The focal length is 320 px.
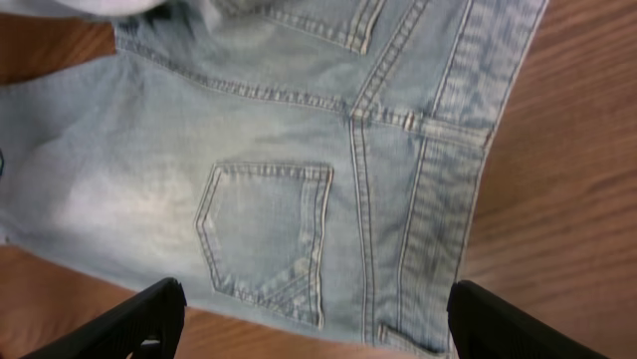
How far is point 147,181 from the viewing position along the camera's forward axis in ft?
1.043

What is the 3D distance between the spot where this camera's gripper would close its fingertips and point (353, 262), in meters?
0.171

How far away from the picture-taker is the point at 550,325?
0.220m

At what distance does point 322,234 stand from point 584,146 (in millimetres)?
186

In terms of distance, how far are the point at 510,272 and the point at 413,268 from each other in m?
0.065

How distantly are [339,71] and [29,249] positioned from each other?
1.443 ft

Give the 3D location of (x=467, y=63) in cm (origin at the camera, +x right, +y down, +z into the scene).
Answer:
(10.0, -7.6, 21.2)

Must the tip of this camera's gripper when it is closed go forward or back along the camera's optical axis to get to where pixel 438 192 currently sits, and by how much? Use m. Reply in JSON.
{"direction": "forward", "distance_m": 0.136}

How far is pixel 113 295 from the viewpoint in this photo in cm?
36.0

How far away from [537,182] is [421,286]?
0.108 metres

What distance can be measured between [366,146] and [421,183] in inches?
1.90

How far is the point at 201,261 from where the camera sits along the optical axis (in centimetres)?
31.1

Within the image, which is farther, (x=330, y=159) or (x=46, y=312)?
(x=46, y=312)

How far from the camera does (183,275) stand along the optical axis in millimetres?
322

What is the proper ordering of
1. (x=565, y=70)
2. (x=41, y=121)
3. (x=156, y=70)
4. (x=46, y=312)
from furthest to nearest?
1. (x=46, y=312)
2. (x=41, y=121)
3. (x=156, y=70)
4. (x=565, y=70)

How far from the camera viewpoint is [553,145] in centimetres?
20.3

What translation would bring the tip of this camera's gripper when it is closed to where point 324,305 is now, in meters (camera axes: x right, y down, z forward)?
(0.008, 0.074, 0.180)

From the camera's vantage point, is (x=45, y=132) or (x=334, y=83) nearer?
(x=334, y=83)

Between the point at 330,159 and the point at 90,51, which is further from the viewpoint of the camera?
the point at 90,51

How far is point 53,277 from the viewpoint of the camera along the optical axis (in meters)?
0.391

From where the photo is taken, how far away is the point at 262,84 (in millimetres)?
262

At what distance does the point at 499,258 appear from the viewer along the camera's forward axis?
0.224 metres

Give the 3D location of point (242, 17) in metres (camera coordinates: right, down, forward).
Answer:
(-0.059, -0.129, 0.259)

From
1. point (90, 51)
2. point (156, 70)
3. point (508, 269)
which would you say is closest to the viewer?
point (508, 269)

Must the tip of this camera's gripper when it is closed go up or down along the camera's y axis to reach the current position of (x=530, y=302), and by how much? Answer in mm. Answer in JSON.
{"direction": "down", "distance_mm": 51}

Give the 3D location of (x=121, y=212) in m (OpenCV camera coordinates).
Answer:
(-0.203, 0.036, 0.336)

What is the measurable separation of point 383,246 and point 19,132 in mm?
426
